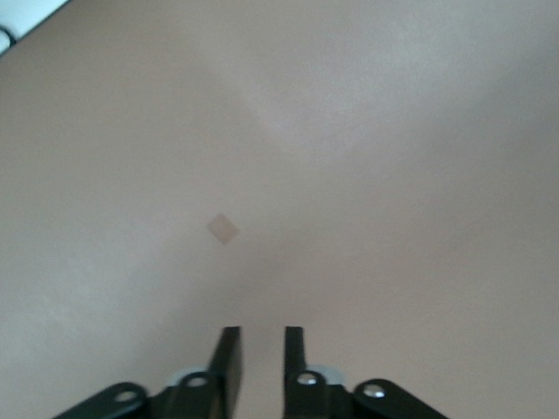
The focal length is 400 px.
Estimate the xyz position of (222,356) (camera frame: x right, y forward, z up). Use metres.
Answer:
(-0.019, 0.137, -0.051)

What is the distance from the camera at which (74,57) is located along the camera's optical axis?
1.313ft

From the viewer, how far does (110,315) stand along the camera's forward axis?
43.8cm

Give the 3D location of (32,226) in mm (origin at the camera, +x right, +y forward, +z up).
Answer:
(-265, 426, -18)

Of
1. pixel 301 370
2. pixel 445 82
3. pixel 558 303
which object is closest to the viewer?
pixel 301 370

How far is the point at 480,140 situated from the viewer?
399 mm

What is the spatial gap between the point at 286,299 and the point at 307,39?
27.1cm

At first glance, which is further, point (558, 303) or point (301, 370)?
point (558, 303)

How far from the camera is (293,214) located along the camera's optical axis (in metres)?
0.416

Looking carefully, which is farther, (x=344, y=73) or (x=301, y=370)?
(x=344, y=73)

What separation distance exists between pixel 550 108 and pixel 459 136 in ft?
0.315

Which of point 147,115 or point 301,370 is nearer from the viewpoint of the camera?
point 301,370

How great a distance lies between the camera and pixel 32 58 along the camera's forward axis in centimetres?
40.2

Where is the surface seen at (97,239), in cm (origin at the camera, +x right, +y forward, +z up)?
(-19.4, 42.6, -3.2)

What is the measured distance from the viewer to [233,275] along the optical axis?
42.8 cm

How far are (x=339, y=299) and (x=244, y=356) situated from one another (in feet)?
0.403

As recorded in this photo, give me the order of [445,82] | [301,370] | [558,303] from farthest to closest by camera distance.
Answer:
[558,303] > [445,82] > [301,370]

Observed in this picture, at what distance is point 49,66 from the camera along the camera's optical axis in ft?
1.320

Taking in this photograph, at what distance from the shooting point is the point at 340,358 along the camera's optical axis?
1.434 feet

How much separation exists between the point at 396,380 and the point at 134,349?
29.3cm

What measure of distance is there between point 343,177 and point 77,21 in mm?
313

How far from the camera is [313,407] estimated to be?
104mm

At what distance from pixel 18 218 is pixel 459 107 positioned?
47.7cm
